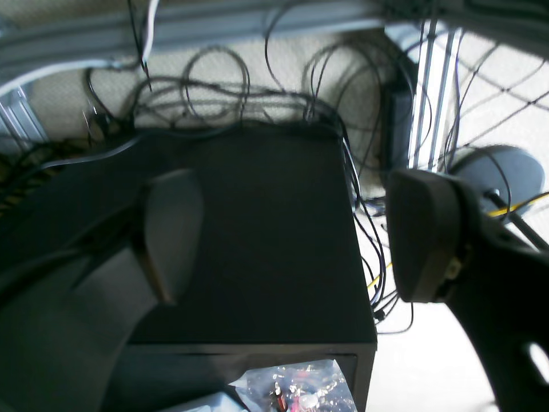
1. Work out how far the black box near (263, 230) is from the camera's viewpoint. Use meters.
Around 0.355 m
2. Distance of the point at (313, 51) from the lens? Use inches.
Around 22.4 in
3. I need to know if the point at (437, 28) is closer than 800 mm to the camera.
Yes
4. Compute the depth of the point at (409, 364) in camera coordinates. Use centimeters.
Around 94.8 cm
